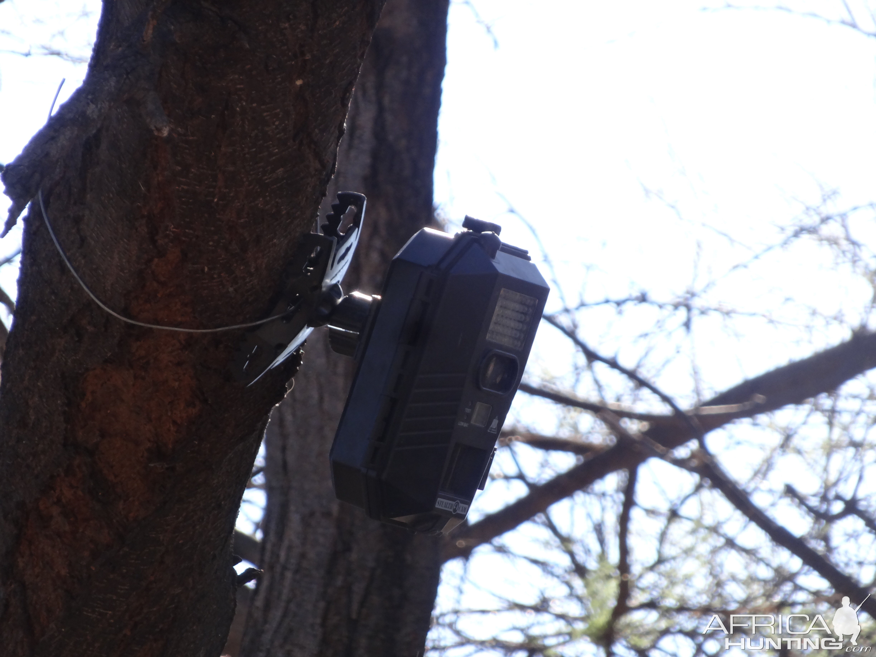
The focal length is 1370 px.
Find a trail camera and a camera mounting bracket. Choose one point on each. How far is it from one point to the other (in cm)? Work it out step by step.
Trail camera: pixel (411, 360), depth ≈ 60.7 cm
Camera mounting bracket: pixel (303, 292), depth ≈ 62.3 cm
Difference across the image ≈ 5.8 cm
Depth difference = 62.3 - 60.7 = 1.6 cm
Straight-line distance = √(difference across the image² + depth difference²) = √(5.8² + 1.6²) = 6.0 cm
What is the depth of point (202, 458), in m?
0.645
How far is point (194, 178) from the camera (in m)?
0.584
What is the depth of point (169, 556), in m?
0.665
